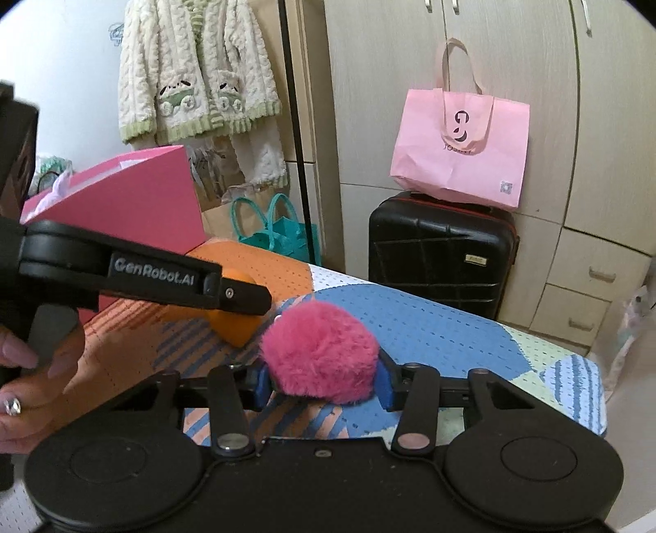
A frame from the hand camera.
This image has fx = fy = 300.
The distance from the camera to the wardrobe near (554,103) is four hundred eighty-two millimetres.
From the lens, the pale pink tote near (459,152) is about five hundred ninety-nine millimetres away.
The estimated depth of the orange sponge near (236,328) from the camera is one hundred eighty-two millimetres.
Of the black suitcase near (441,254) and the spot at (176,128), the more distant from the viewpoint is the spot at (176,128).
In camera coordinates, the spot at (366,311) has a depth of two hundred eleven millimetres.
